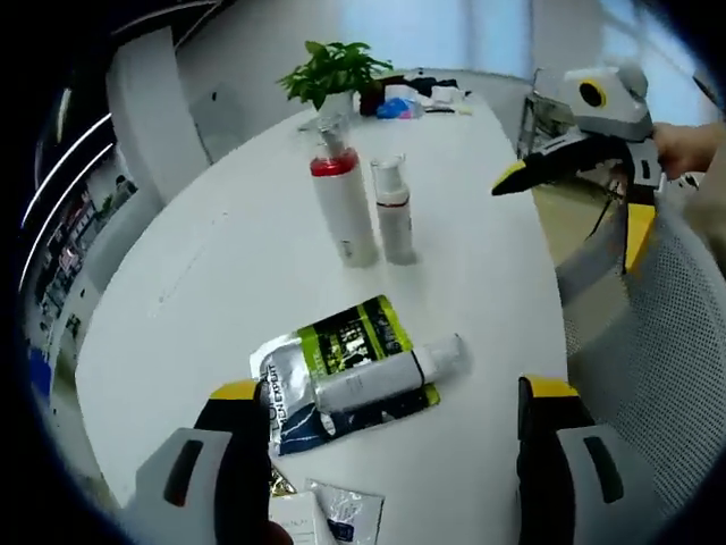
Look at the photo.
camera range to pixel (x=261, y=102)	1.755 m.
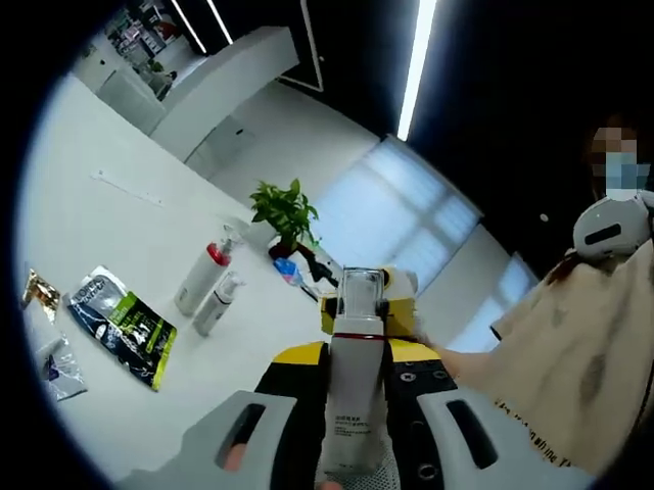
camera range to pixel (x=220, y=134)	2.533 m.
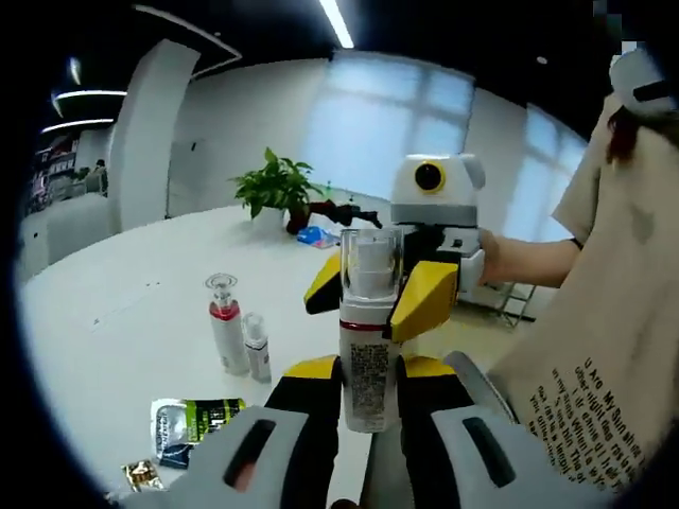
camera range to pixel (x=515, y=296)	2.097 m.
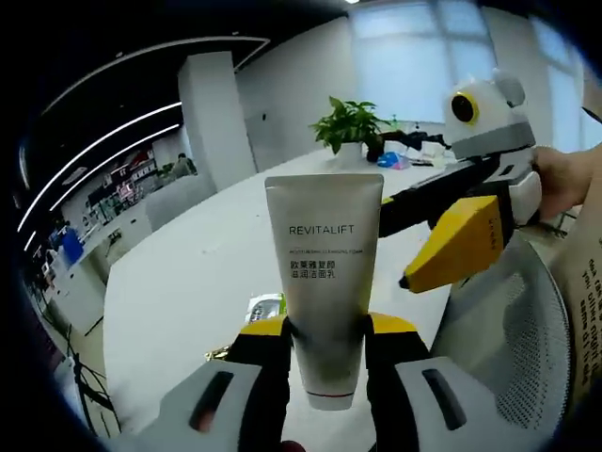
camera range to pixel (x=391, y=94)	1.703 m.
